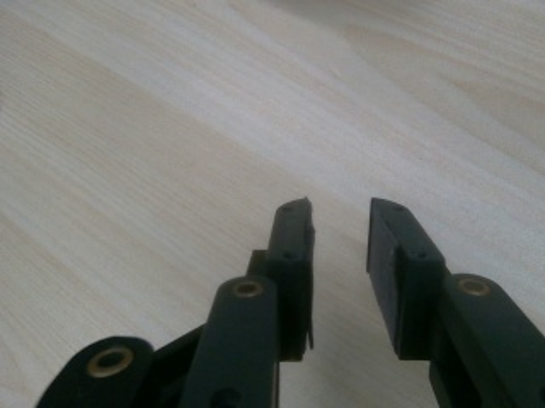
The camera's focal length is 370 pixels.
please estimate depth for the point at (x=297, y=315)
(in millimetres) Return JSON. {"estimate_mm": 79}
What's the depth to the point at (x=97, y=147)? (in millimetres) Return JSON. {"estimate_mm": 170}
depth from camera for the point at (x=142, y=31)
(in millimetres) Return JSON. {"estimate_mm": 177}
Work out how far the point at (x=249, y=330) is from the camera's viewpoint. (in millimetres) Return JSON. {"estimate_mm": 61}
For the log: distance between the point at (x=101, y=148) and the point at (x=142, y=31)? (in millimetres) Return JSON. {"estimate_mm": 58}
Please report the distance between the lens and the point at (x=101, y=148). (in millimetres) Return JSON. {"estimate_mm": 169}
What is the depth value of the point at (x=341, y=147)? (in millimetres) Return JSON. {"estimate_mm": 142}
